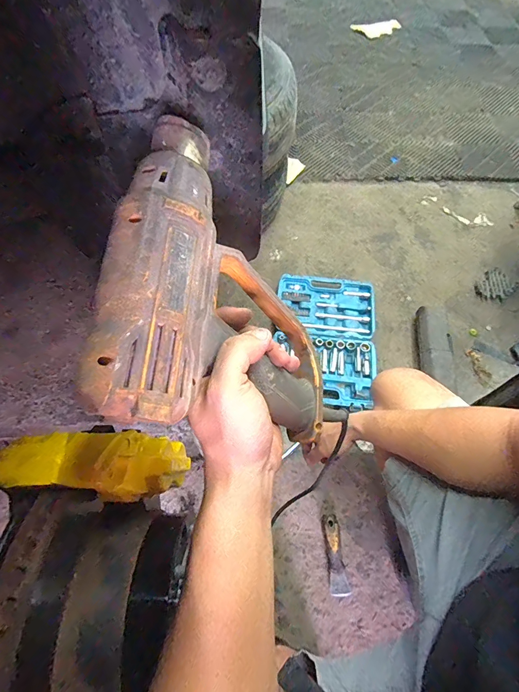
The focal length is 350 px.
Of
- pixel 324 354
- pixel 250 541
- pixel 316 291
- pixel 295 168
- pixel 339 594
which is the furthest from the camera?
pixel 295 168

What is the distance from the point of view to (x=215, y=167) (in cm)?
40.3

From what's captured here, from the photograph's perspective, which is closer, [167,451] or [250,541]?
[250,541]

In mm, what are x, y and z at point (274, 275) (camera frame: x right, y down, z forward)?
(48, -222, 1112)

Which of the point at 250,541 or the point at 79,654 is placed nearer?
the point at 250,541

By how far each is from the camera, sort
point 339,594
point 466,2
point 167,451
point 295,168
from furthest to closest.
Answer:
point 466,2 → point 295,168 → point 339,594 → point 167,451

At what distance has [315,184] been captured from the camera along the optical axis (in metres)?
1.261

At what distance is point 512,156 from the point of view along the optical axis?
1320 millimetres

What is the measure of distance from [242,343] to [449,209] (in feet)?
4.147

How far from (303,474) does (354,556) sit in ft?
0.621

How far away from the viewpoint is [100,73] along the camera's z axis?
0.325 m

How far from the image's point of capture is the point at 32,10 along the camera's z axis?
0.281 meters

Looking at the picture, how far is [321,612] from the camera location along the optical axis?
68.9cm

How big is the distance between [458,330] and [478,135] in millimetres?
924

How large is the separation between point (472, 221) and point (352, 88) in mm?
819

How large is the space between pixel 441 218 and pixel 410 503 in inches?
40.05

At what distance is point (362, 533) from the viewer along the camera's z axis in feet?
2.472

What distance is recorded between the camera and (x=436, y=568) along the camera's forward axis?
451 mm

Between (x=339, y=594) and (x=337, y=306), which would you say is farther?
(x=337, y=306)

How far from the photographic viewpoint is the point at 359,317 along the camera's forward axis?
992mm

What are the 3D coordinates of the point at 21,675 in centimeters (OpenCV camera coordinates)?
(-16.5, 22.8, 24.4)

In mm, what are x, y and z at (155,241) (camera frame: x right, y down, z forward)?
(-64, -65, 217)

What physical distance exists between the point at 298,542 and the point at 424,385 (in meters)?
0.425
